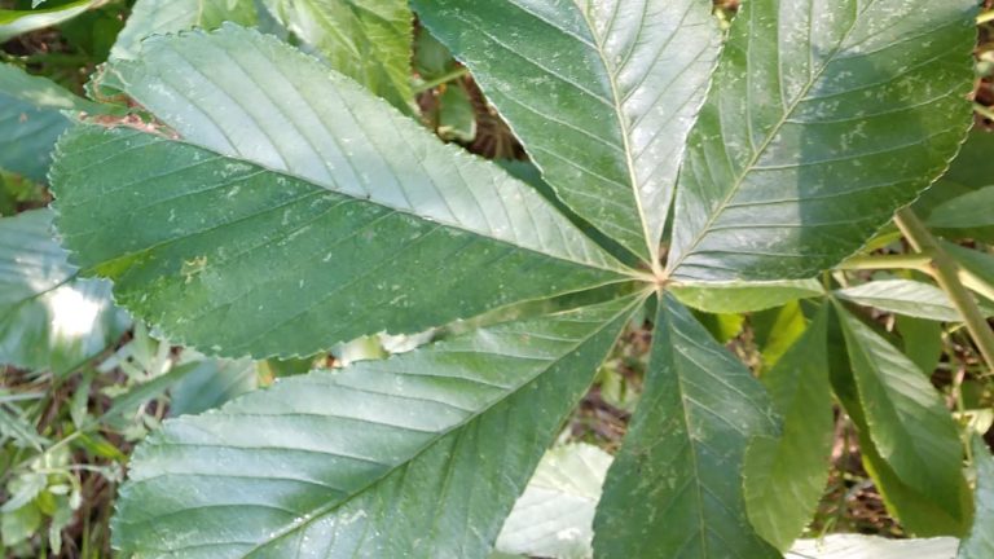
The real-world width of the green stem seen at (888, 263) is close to 0.4 cm.
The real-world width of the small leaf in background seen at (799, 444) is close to 2.8 cm.
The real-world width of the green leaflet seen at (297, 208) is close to 8.5 cm.
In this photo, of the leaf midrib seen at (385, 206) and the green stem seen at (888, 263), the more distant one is the green stem.
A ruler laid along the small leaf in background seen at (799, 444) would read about 8.9 cm.
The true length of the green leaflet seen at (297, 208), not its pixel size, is 16.7 cm.
